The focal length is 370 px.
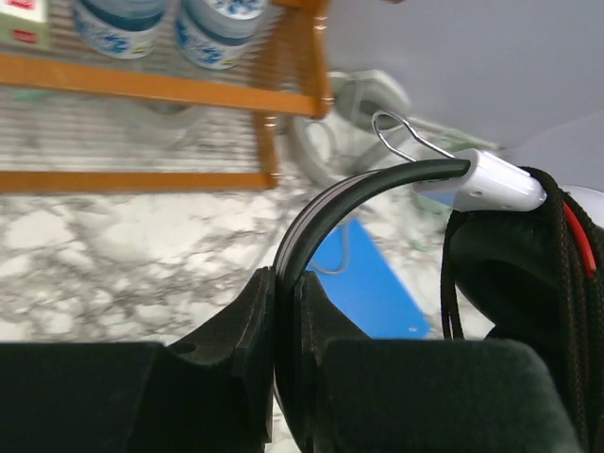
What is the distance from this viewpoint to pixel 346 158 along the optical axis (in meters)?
0.608

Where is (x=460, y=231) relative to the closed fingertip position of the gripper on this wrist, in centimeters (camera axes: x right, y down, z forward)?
(8.3, -1.9, 3.2)

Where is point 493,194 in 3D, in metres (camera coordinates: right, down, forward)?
(0.073, -0.014, 0.143)

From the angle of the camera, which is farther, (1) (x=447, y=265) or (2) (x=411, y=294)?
(2) (x=411, y=294)

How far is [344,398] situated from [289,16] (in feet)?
1.529

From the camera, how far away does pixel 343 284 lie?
1.814 feet

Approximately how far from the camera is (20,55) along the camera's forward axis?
27.1 cm

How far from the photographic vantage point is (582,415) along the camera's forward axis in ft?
0.454

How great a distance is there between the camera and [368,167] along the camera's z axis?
1.812 ft

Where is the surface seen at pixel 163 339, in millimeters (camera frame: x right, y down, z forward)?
(-163, 125, 424)

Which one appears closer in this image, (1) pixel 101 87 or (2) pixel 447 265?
(2) pixel 447 265

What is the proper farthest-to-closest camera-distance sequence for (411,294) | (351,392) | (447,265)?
(411,294) > (447,265) > (351,392)

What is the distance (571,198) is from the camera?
13.8 cm

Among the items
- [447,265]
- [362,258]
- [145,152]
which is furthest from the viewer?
[362,258]

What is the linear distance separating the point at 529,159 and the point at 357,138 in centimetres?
46.3

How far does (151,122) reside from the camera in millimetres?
405

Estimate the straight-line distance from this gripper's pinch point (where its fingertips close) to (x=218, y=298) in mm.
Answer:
338

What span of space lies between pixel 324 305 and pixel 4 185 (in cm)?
39.9

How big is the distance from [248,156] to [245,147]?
1.3 cm

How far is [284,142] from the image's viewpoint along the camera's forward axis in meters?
0.554

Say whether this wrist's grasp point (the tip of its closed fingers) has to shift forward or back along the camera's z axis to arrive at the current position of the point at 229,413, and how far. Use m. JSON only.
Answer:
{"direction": "back", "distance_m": 0.093}

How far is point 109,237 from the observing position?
41.4 centimetres

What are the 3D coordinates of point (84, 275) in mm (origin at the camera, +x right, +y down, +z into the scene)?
(-238, 47, 395)

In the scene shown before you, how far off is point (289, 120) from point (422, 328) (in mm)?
390

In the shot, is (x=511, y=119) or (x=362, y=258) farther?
(x=511, y=119)

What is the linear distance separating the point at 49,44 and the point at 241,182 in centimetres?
24.7

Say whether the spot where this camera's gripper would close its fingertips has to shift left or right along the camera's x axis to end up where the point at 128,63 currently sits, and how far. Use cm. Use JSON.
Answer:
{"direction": "left", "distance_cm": 14.0}
